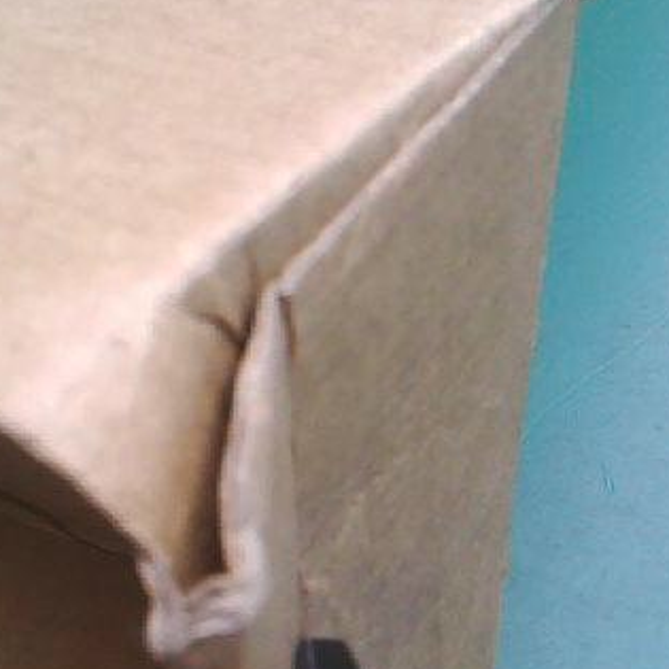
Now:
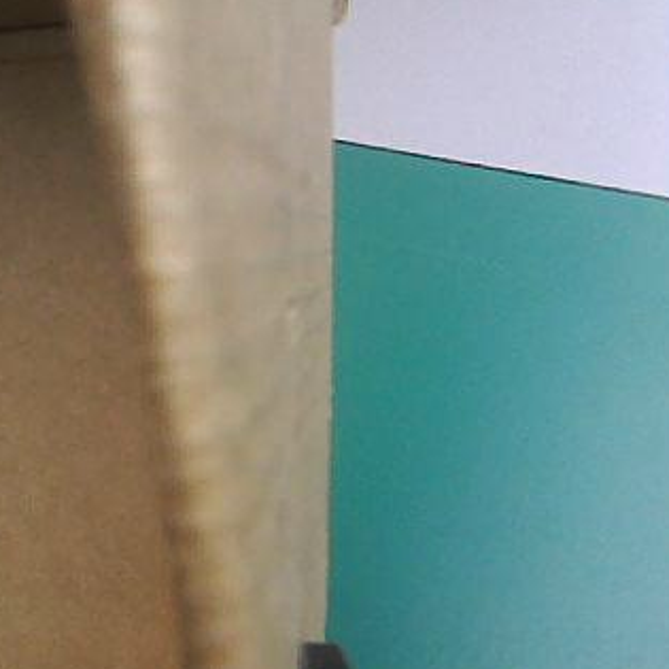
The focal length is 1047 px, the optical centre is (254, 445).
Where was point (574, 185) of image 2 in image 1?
out of view
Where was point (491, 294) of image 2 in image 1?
out of view
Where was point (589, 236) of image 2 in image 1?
out of view
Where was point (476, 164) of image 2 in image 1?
out of view
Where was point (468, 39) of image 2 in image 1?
out of view
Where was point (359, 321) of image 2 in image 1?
out of view
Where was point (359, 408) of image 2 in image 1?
out of view
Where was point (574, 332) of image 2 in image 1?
out of view
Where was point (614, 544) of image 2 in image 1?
out of view
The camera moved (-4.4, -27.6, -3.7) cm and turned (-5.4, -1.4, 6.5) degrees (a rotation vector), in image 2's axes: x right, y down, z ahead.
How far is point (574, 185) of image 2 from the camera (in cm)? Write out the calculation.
Same point in image 1: out of view, so can't triangulate
Depth ≈ 48.7 cm
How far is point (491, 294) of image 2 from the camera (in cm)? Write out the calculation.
Same point in image 1: out of view, so can't triangulate
Depth ≈ 47.5 cm
